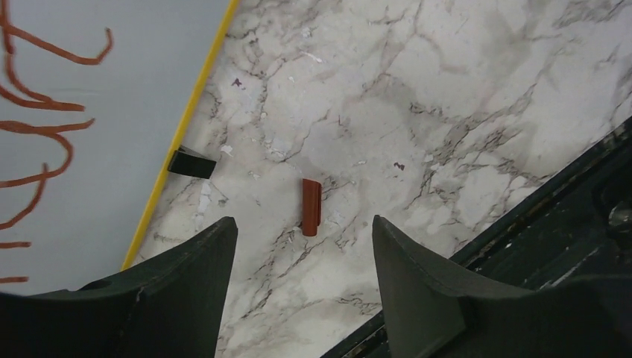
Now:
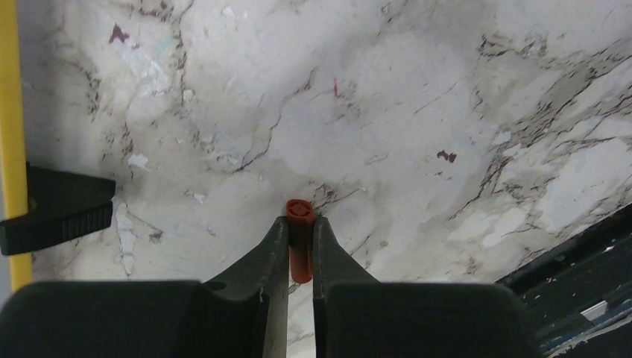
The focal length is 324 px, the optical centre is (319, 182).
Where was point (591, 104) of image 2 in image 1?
[471, 144]
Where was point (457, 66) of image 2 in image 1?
[400, 116]
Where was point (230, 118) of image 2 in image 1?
[283, 130]
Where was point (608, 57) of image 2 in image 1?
[473, 120]
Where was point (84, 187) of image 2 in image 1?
[198, 155]
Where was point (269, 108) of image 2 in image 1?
[304, 127]
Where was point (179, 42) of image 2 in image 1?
[265, 89]
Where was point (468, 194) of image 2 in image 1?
[414, 192]
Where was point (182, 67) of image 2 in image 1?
[263, 101]
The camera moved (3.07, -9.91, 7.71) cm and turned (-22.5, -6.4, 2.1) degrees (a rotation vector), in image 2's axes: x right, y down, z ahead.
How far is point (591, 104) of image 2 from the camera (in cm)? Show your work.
Same point in image 1: (471, 144)
Lens distortion: small
Without the rotation = (471, 144) rotated by (22.5, 6.4, -2.1) degrees = (541, -15)
Parallax in y = -15 - 104 = -119 px
Pixels from centre = -15 - 182 = -197 px
Depth = (focal length * move down - pixels from centre * move ahead) / parallax = (324 * (-9.91) - (-197) * 7.71) / (-119) = (-3210.84 - (-1518.87)) / (-119) = -1691.97 / (-119) = 14.2 cm
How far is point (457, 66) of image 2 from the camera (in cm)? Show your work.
Same point in image 1: (400, 116)
Lens distortion: small
Without the rotation = (400, 116) rotated by (22.5, 6.4, -2.1) degrees = (454, -48)
Parallax in y = -48 - 66 = -114 px
Pixels from centre = -48 - 182 = -230 px
Depth = (focal length * move down - pixels from centre * move ahead) / parallax = (324 * (-9.91) - (-230) * 7.71) / (-114) = (-3210.84 - (-1773.3)) / (-114) = -1437.54 / (-114) = 12.6 cm
